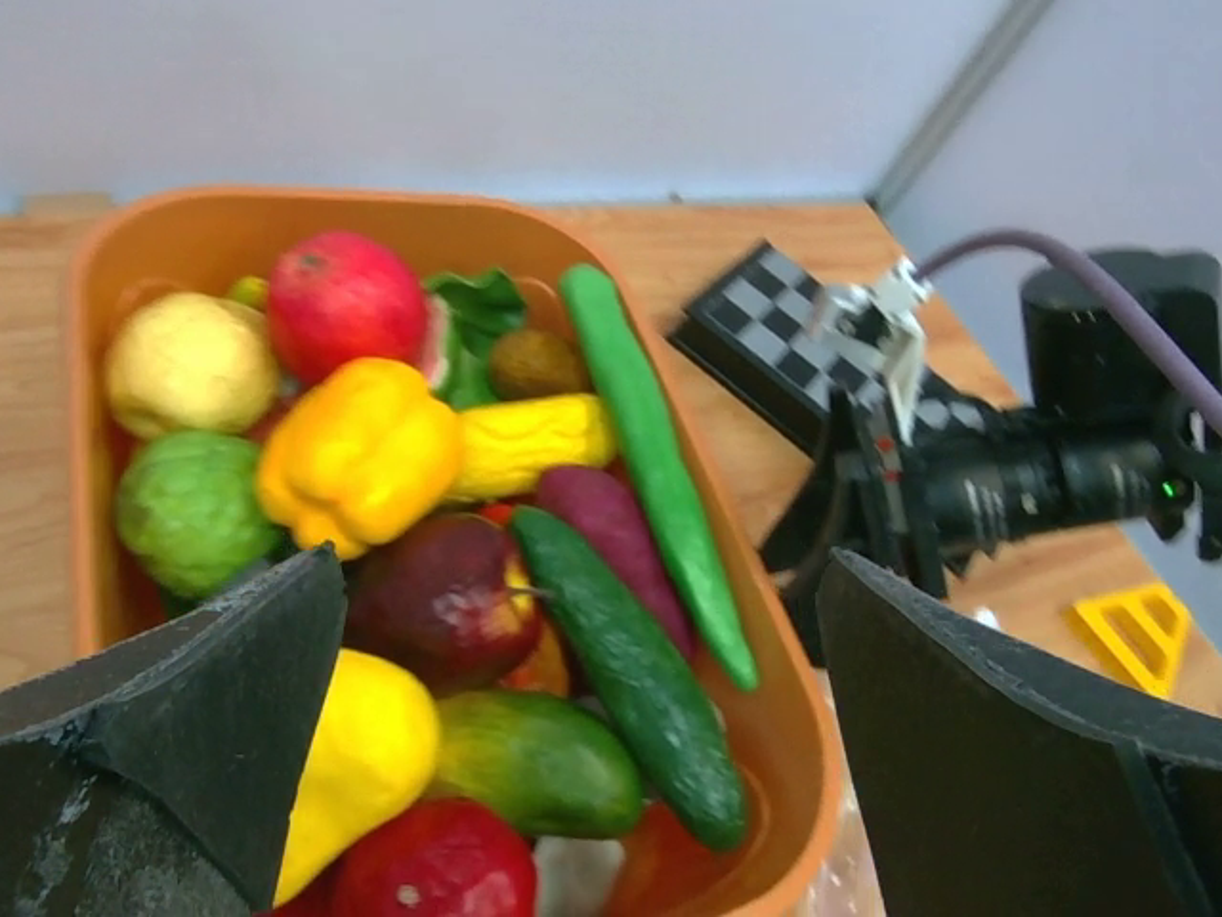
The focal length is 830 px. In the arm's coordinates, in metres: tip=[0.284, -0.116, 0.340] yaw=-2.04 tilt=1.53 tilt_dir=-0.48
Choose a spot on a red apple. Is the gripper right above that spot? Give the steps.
Red apple: at (346, 302)
Spot straight below the gripper: (419, 815)
Offset right in the picture ~ -0.063 m
Offset up in the picture ~ 0.177 m
Picture right, in the arm's axes = (cos(yaw), sin(yaw)) = (cos(-2.04), sin(-2.04)) = (-0.452, -0.892)
Picture up, in the arm's axes = (-sin(yaw), cos(yaw)) = (0.892, -0.452)
Move = offset right * picture right + offset up * picture up = -0.063 * (-0.452, -0.892) + 0.177 * (0.892, -0.452) = (0.186, -0.024) m
Target = tip + move = (0.284, -0.116) + (0.186, -0.024) = (0.470, -0.140) m
Length of the move = sqrt(0.186**2 + (-0.024)**2) = 0.188 m
Lined up (within 0.02 m)? 0.188 >= 0.02, so no
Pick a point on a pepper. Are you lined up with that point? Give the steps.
Pepper: at (359, 455)
Spot straight below the gripper: (419, 815)
Offset right in the picture ~ -0.045 m
Offset up in the picture ~ 0.114 m
Picture right, in the arm's axes = (cos(yaw), sin(yaw)) = (cos(-2.04), sin(-2.04)) = (-0.452, -0.892)
Picture up, in the arm's axes = (-sin(yaw), cos(yaw)) = (0.892, -0.452)
Move = offset right * picture right + offset up * picture up = -0.045 * (-0.452, -0.892) + 0.114 * (0.892, -0.452) = (0.122, -0.011) m
Target = tip + move = (0.284, -0.116) + (0.122, -0.011) = (0.406, -0.127) m
Length of the move = sqrt(0.122**2 + (-0.011)**2) = 0.122 m
Lined up (within 0.02 m)? 0.122 >= 0.02, so no
